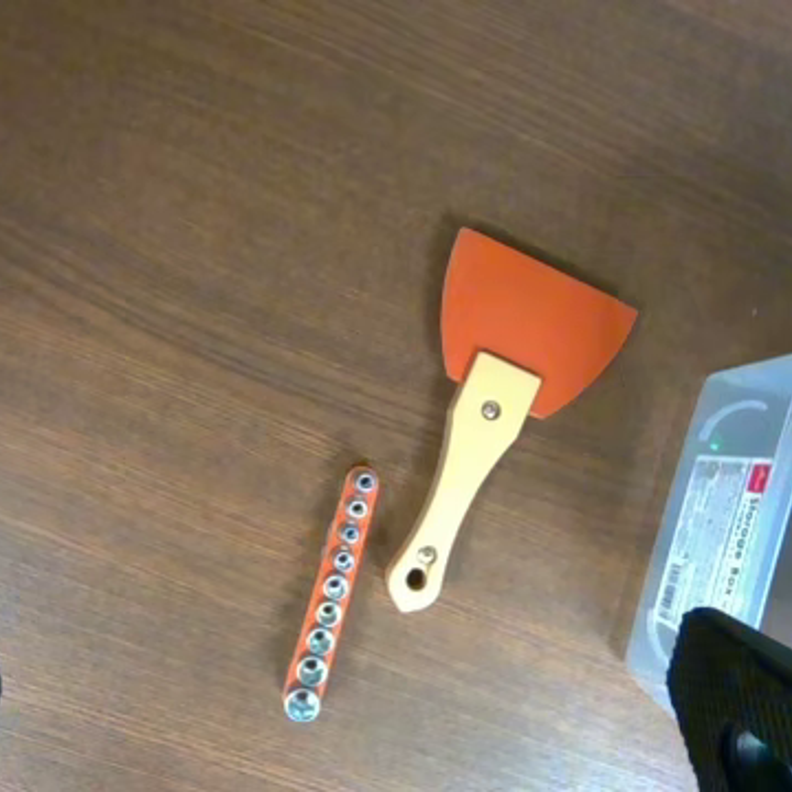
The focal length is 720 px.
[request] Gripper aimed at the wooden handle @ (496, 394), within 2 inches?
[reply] Nope.
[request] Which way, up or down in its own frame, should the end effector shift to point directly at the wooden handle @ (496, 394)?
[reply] Down.
